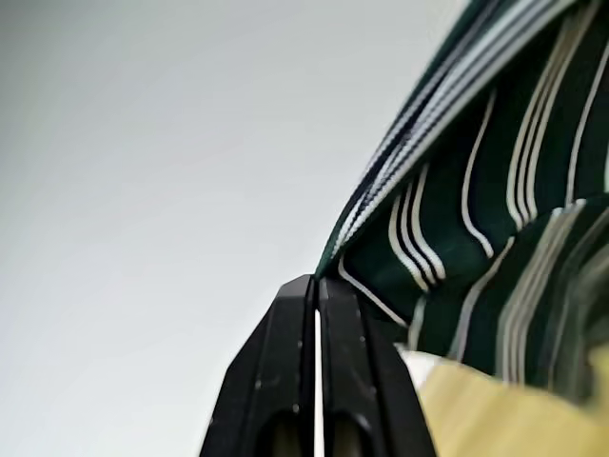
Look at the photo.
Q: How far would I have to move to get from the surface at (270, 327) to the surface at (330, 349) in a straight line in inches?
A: 0.6 in
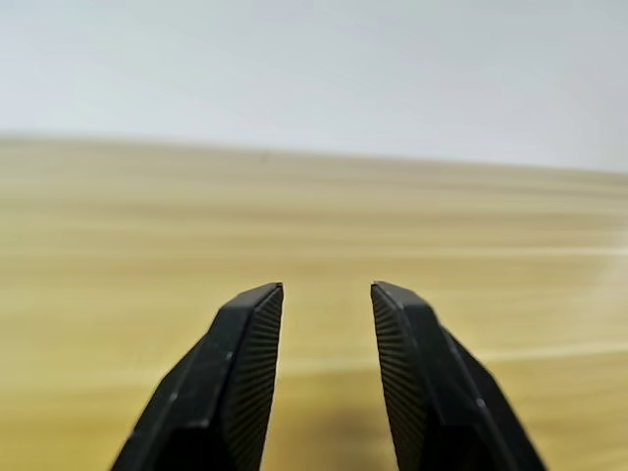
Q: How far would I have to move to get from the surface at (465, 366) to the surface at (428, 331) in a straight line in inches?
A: 0.4 in
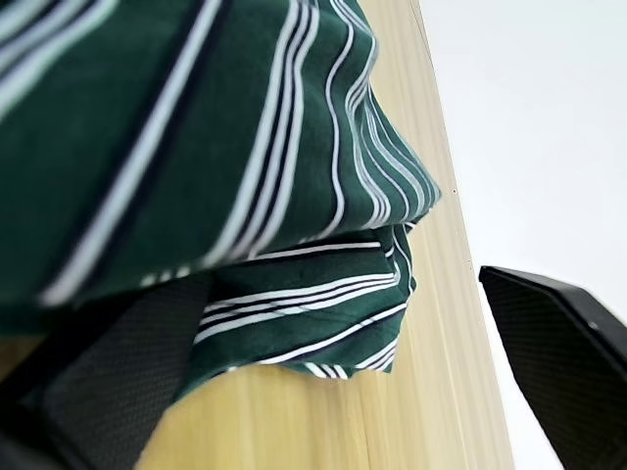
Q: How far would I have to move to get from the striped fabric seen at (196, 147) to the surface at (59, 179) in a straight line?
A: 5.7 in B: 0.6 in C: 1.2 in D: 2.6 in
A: C
